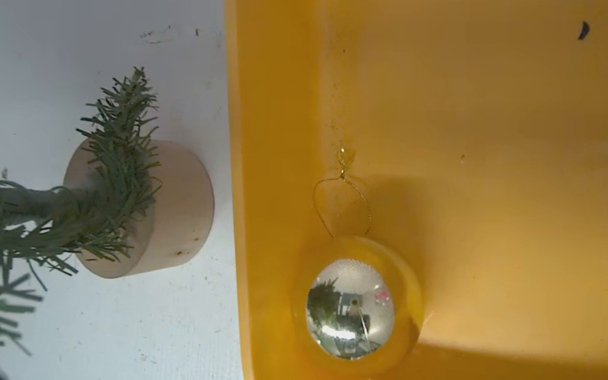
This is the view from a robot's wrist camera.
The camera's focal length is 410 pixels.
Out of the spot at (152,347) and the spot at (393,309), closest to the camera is the spot at (393,309).
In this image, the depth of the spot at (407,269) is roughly 7.0 inches.
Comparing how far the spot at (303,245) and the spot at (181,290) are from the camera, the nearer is the spot at (303,245).
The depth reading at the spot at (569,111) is 7.0 inches.
